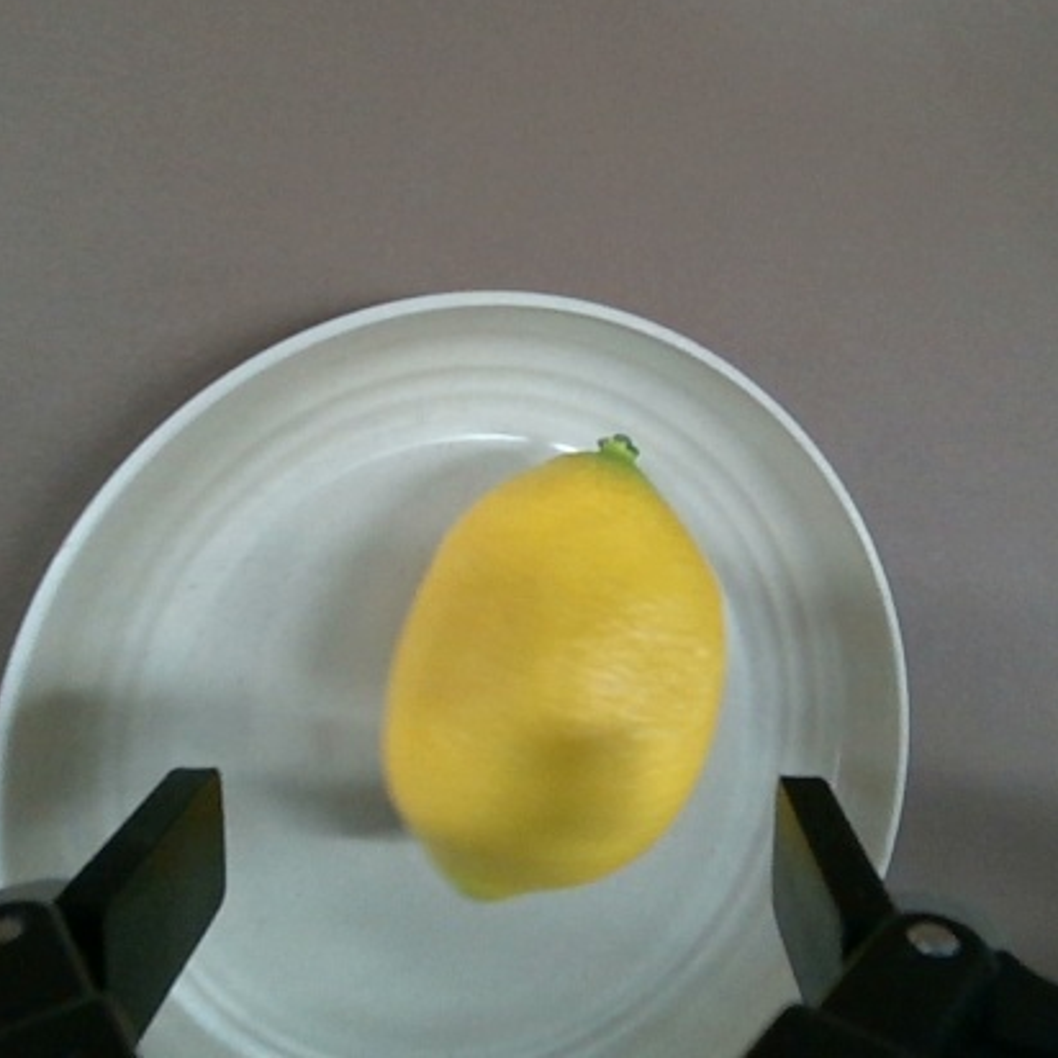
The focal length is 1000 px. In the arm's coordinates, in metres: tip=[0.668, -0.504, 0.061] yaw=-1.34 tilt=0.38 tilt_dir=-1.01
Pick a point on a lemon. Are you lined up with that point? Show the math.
Lemon: at (558, 674)
Where the gripper would land: (500, 829)
Gap right in the picture ≈ 0.007 m
Gap up in the picture ≈ 0.027 m
Picture right, in the arm's axes = (cos(yaw), sin(yaw)) = (cos(-1.34), sin(-1.34)) = (0.229, -0.973)
Picture up, in the arm's axes = (-sin(yaw), cos(yaw)) = (0.973, 0.229)
Move = gap right * picture right + gap up * picture up = 0.007 * (0.229, -0.973) + 0.027 * (0.973, 0.229) = (0.028, -0.001) m
New position = tip + move = (0.668, -0.504) + (0.028, -0.001) = (0.696, -0.505) m
Distance to move = sqrt(0.028^2 + (-0.001)^2) = 0.028 m
Lined up (within 0.02 m)? 0.028 >= 0.02, so no
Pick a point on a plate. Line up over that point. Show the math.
Plate: at (222, 607)
Where the gripper would land: (500, 829)
Gap right in the picture ≈ -0.042 m
Gap up in the picture ≈ 0.034 m
Picture right, in the arm's axes = (cos(yaw), sin(yaw)) = (cos(-1.34), sin(-1.34)) = (0.229, -0.973)
Picture up, in the arm's axes = (-sin(yaw), cos(yaw)) = (0.973, 0.229)
Move = gap right * picture right + gap up * picture up = -0.042 * (0.229, -0.973) + 0.034 * (0.973, 0.229) = (0.023, 0.049) m
New position = tip + move = (0.668, -0.504) + (0.023, 0.049) = (0.691, -0.455) m
Distance to move = sqrt(0.023^2 + 0.049^2) = 0.054 m
Lined up before the move (within 0.02 m)? 0.054 >= 0.02, so no
